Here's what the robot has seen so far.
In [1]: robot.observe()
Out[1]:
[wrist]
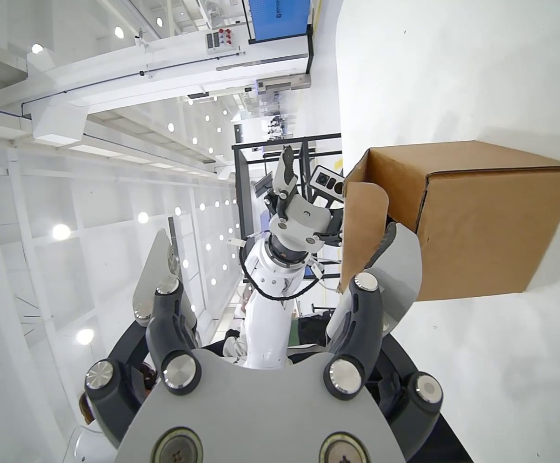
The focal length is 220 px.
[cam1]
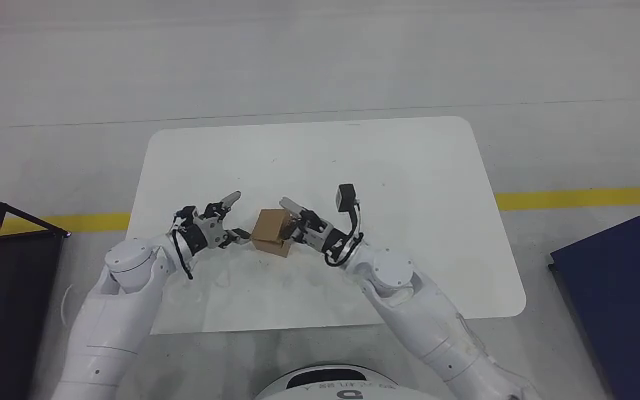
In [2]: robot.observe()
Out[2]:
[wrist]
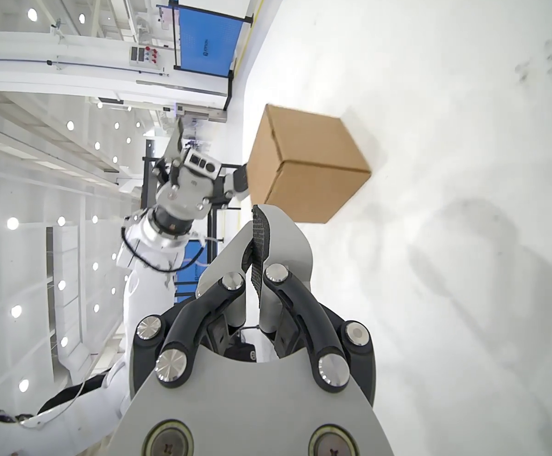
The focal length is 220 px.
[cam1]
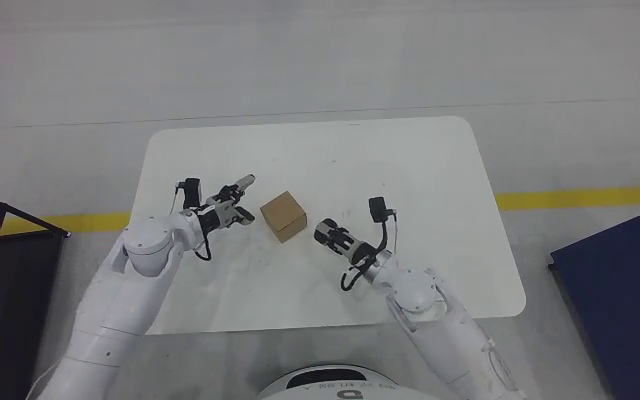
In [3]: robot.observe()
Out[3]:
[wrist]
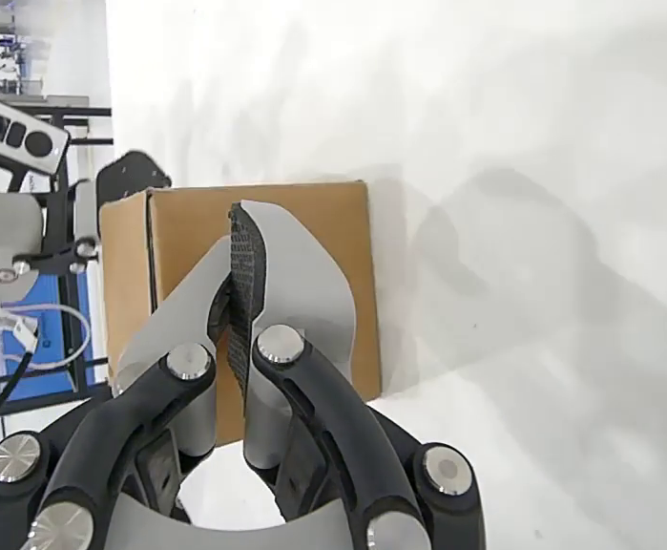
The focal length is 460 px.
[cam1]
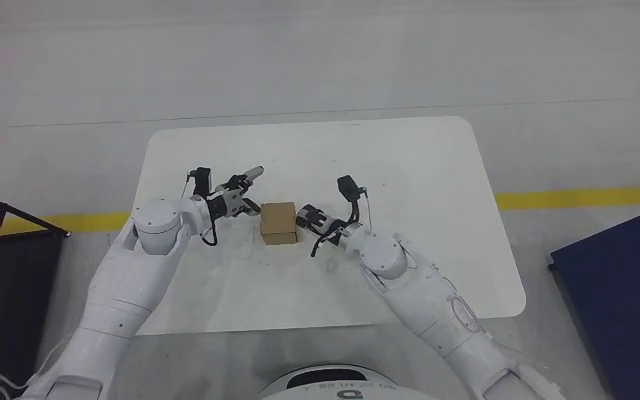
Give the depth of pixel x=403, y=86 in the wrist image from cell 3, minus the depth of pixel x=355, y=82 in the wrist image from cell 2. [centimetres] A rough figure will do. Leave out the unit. -5
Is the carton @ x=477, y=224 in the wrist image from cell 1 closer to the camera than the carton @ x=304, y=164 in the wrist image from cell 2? yes
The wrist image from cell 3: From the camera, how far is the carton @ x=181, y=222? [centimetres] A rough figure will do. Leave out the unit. 15
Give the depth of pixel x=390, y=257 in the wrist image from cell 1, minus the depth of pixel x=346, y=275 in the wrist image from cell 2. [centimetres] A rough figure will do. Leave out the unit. -13
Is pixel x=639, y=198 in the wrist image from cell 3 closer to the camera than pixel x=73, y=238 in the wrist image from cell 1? yes
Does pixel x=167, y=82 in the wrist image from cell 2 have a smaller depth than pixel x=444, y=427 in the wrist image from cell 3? no
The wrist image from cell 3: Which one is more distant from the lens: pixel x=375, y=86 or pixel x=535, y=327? pixel x=375, y=86
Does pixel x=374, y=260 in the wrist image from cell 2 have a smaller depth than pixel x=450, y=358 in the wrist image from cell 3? no
